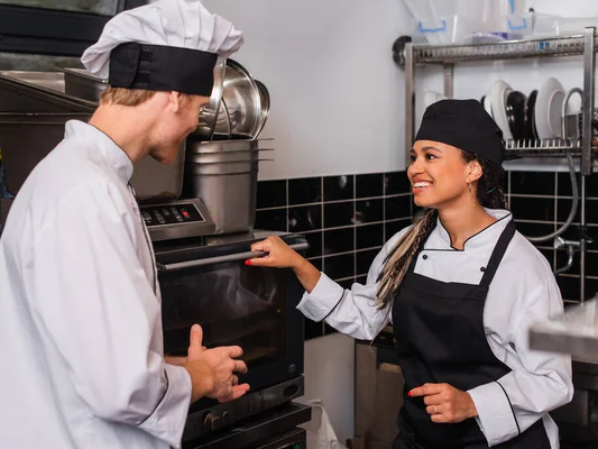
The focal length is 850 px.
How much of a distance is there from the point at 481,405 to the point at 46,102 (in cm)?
133

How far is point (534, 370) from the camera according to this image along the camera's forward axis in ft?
6.94

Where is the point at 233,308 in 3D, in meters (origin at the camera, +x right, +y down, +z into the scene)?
(-0.18, 0.23, 2.36)

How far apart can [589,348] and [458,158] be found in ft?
3.99

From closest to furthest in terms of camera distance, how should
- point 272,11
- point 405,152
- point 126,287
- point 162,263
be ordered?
point 126,287 → point 162,263 → point 272,11 → point 405,152

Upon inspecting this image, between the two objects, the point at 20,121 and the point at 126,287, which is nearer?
the point at 126,287

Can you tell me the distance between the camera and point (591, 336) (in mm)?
1105

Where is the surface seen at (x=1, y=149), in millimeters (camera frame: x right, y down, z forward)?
(-793, -199, 2271)

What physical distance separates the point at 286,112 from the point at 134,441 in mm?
1817

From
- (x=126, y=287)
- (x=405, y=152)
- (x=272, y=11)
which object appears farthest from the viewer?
(x=405, y=152)

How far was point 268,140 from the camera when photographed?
3.17 metres

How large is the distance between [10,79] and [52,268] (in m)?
0.93

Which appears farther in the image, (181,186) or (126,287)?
(181,186)

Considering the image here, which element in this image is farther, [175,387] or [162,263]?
[162,263]

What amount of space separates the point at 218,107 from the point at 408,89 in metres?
1.53

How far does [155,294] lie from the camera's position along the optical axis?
1.68m

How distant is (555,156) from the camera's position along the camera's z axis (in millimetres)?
3360

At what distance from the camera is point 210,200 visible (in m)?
2.38

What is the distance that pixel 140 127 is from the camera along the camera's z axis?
1660 mm

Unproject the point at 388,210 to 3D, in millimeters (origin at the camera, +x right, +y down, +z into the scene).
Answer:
(396, -62, 3762)

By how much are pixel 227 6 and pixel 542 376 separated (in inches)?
64.7

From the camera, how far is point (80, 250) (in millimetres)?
1490

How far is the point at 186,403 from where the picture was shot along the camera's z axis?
5.42 ft
